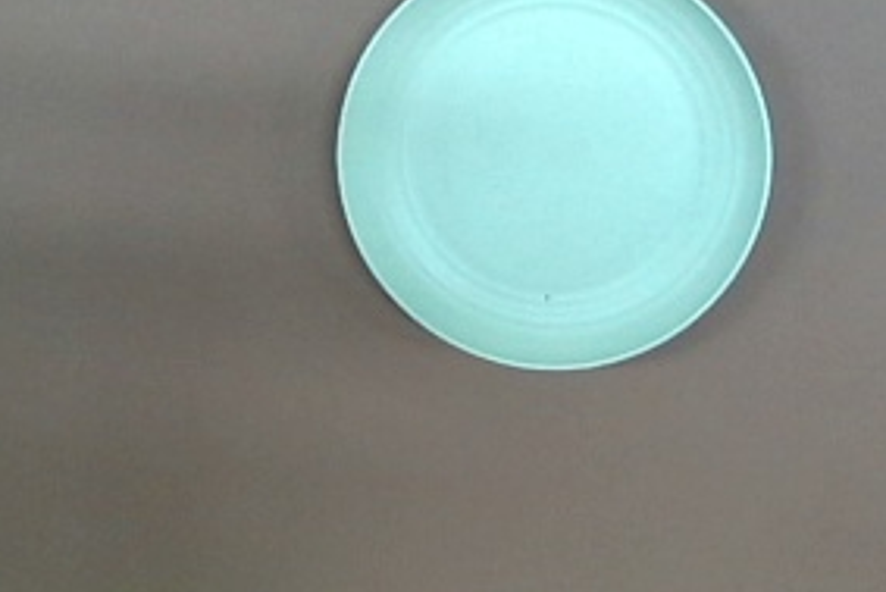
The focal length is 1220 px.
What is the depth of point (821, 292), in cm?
65.8
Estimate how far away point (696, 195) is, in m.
0.642
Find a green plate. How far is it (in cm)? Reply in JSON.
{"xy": [555, 148], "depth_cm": 64.4}
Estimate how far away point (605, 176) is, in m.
0.645
